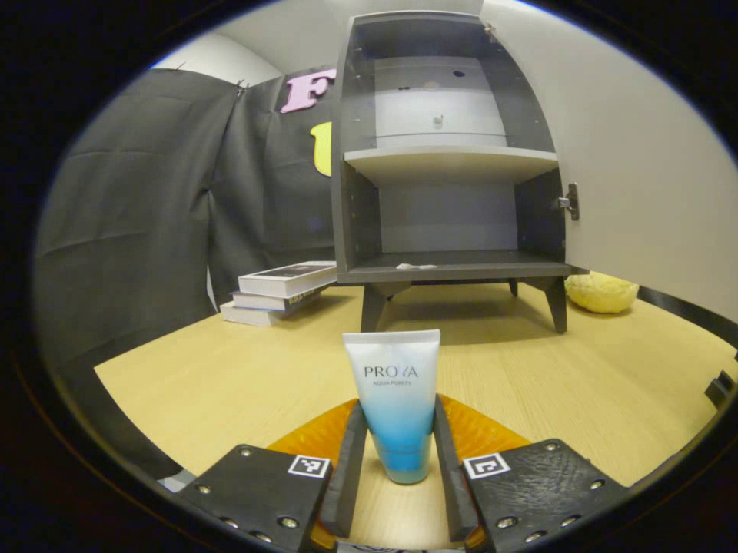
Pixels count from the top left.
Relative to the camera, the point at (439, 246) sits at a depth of 0.600 m.
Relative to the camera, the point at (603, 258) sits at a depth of 0.192 m.
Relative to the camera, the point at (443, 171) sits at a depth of 0.414 m.
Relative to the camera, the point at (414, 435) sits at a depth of 0.109 m.
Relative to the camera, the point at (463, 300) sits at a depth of 0.574 m.
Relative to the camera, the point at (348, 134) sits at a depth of 0.368 m.
